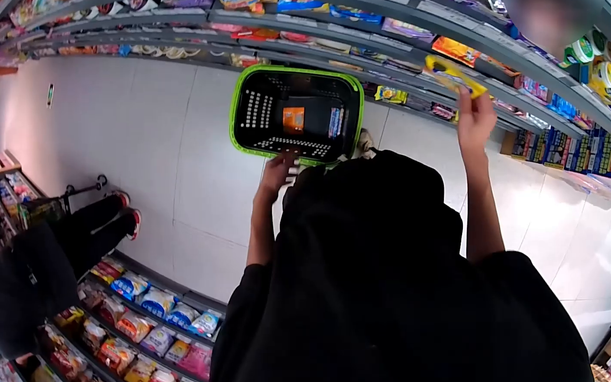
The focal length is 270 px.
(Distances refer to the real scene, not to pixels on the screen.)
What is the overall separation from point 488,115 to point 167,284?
215.7 cm

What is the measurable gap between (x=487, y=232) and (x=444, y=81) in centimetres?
29.6

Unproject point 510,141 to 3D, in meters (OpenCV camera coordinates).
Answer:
(1.099, -0.262, 1.114)

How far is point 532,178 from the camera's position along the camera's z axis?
4.238 ft

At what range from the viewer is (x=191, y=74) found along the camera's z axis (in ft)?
4.707

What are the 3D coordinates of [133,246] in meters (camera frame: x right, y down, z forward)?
(-1.432, 0.462, 1.826)

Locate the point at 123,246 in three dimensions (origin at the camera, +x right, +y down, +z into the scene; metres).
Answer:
(-1.566, 0.477, 1.842)

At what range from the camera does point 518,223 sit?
1506 mm

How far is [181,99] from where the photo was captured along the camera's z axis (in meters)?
1.468

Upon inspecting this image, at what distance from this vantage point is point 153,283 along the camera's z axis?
1781 mm

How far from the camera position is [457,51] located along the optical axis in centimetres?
50.0

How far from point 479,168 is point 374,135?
3.360 ft

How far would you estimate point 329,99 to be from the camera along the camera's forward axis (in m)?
1.320

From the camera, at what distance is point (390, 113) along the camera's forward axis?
135.6 centimetres

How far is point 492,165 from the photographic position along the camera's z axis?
1.367 m

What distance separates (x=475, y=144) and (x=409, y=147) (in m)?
1.032
